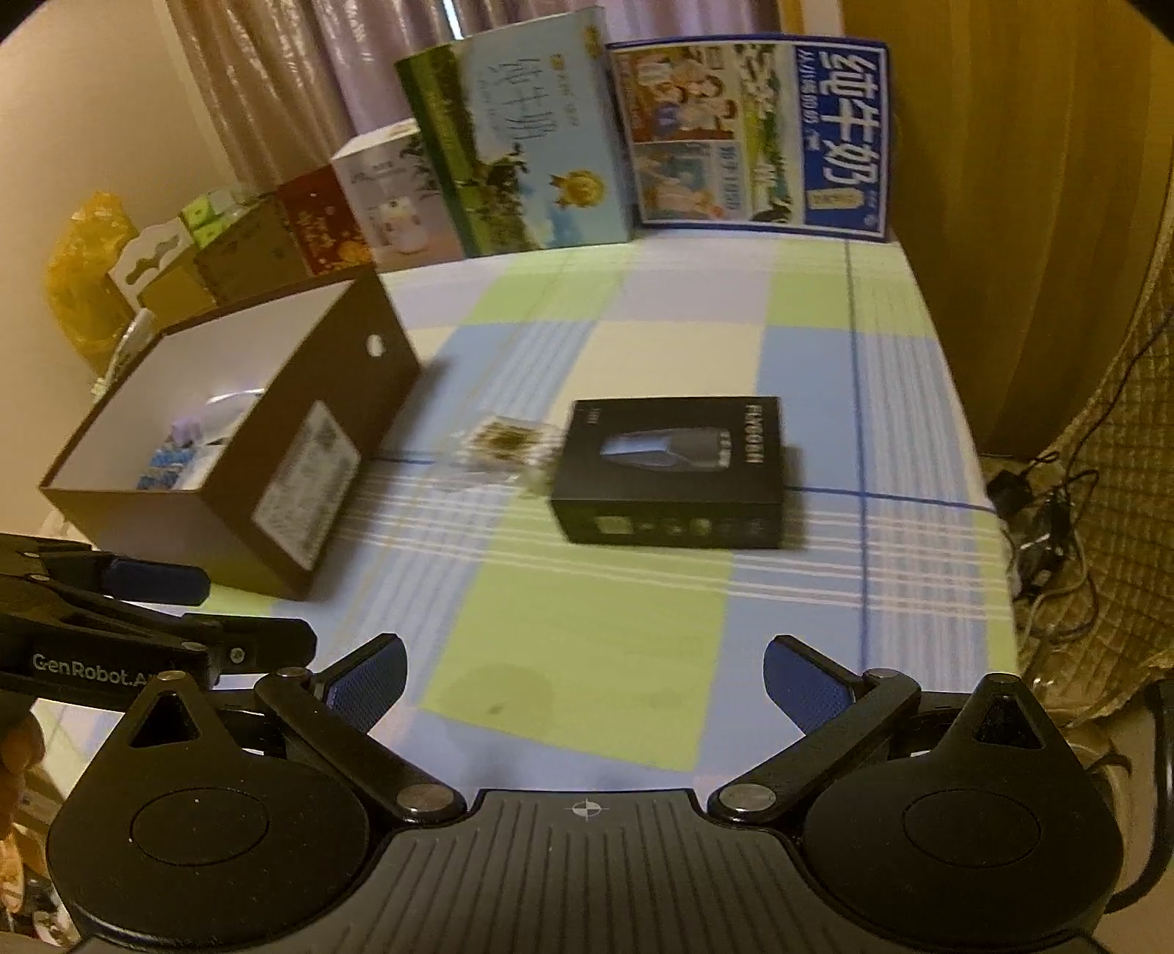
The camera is 26cm above the table.
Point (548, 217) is 4cm above the table.
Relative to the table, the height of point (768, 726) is 0cm.
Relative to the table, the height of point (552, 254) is 0cm.
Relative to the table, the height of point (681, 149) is 10cm.
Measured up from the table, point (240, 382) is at 2cm.
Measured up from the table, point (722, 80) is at 18cm.
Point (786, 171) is 7cm above the table.
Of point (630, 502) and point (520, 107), point (630, 502) is lower.
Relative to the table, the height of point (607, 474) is 4cm.
